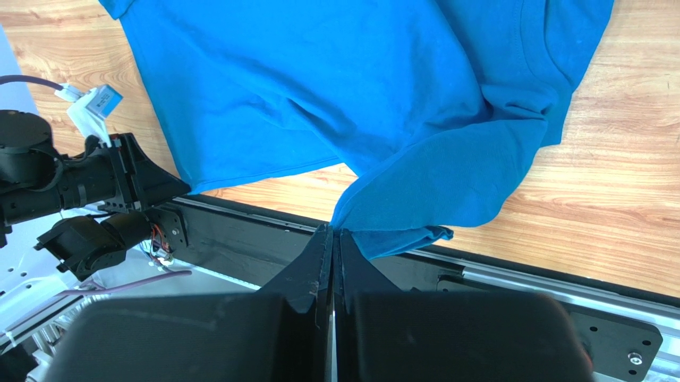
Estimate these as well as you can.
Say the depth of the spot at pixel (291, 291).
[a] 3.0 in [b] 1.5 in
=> a
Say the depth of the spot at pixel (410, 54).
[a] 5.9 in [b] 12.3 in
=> b
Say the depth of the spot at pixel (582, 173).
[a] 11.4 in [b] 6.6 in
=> a
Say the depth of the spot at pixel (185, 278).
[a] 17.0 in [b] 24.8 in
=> b
